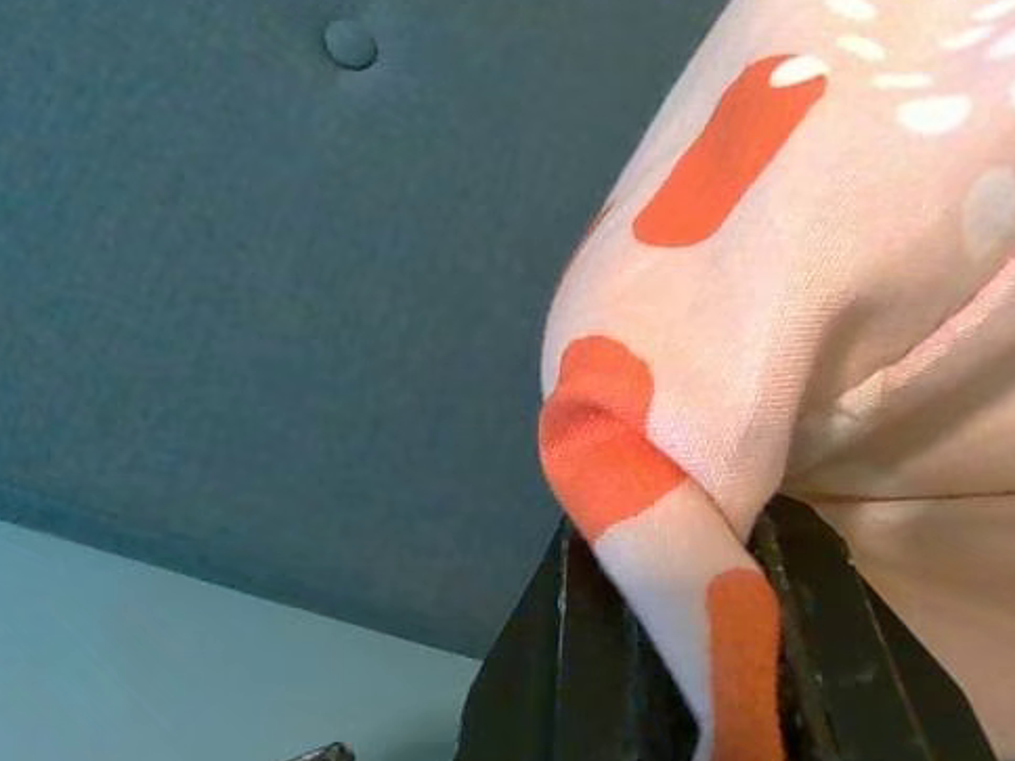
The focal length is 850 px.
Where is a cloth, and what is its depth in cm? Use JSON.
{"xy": [911, 273], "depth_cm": 7.7}
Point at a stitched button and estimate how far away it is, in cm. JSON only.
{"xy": [351, 47], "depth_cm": 36.5}
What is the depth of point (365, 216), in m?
0.361
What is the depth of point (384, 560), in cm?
38.5
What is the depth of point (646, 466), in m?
0.068
